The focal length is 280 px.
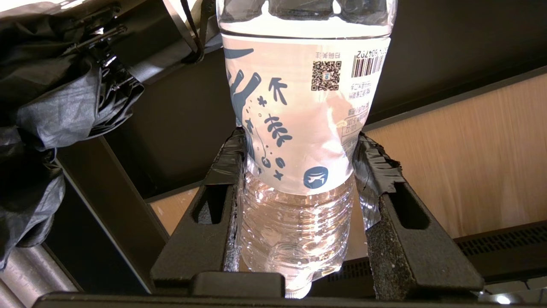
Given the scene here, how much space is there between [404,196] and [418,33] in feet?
1.270

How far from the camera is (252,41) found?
9.1 cm

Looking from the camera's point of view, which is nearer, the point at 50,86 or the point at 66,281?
the point at 50,86

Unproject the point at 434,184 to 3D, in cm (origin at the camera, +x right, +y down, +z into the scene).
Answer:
(26.5, 4.9, 45.4)

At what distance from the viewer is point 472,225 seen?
473 mm

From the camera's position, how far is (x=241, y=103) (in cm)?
11.0

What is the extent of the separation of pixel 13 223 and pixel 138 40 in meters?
0.134

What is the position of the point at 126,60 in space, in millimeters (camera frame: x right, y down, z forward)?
(-102, -64, 188)

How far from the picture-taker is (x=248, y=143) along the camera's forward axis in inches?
4.77

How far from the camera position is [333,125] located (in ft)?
0.348

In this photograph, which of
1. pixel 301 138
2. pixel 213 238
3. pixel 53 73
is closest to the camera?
pixel 213 238

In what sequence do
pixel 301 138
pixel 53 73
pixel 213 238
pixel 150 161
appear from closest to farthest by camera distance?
1. pixel 213 238
2. pixel 301 138
3. pixel 53 73
4. pixel 150 161

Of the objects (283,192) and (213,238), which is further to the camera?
(283,192)

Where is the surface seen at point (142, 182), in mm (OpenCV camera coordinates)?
(-260, 55, 539)

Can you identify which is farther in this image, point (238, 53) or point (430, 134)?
point (430, 134)

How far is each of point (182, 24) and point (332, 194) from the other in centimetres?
15.7

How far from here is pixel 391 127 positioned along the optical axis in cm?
43.1

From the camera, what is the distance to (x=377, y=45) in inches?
3.66

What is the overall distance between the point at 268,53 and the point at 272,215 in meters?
0.072

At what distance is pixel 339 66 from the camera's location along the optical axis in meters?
0.093

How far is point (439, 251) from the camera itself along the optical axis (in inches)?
2.85

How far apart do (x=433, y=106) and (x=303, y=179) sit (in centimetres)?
38.0

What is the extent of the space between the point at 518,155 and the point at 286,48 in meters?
0.500
